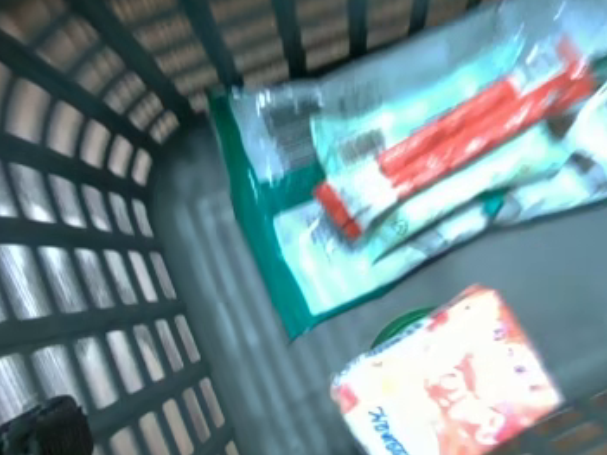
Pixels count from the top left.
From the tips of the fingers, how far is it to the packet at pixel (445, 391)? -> Around 11.5 cm to the packet at pixel (445, 391).
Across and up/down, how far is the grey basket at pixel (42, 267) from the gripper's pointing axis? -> It's 11.9 cm left and 2.6 cm down in the gripper's frame.
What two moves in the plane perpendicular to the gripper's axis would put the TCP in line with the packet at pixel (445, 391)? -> To line the gripper up with the packet at pixel (445, 391) in its own frame, it should move 2.3 cm right and 7.2 cm down.
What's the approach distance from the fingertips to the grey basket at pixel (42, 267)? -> 9.8 cm.
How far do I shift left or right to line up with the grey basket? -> Just about 11.9 cm left.
